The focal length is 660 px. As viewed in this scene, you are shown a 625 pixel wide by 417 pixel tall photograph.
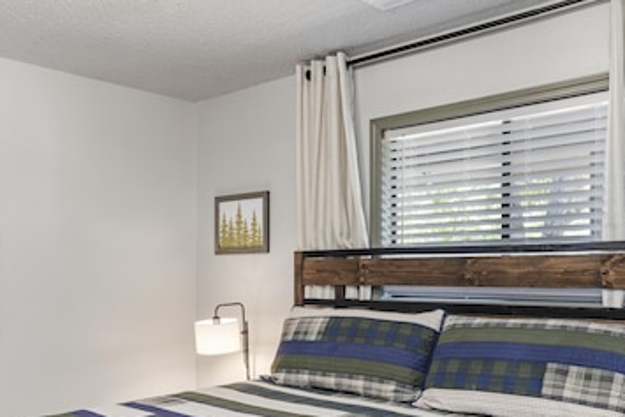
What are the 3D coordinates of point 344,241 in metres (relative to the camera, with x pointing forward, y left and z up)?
(3.58, -0.16, -0.18)

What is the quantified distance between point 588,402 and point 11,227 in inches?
113

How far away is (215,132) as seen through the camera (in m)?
4.41

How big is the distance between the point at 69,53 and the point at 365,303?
2.05 meters

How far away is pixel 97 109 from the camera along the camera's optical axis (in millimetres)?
3947

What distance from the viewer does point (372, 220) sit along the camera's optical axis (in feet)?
11.9

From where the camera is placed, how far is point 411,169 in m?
3.57

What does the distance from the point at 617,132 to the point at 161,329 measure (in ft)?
9.23

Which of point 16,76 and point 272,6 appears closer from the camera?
point 272,6

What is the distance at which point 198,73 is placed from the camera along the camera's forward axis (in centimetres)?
388

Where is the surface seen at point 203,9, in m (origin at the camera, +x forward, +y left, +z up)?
(2.97, 0.49, 0.87)

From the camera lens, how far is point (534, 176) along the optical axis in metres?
3.13

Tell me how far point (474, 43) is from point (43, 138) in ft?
7.68

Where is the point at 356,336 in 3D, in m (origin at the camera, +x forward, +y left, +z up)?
(2.99, -0.20, -0.59)

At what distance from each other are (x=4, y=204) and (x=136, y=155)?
3.10 ft

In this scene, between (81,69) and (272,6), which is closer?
(272,6)

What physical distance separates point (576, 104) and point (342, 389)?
1.59 metres

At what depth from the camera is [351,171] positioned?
3582 mm

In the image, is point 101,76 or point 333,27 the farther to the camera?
point 101,76

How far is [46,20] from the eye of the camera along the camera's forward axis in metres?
2.99

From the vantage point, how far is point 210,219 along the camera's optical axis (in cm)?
439
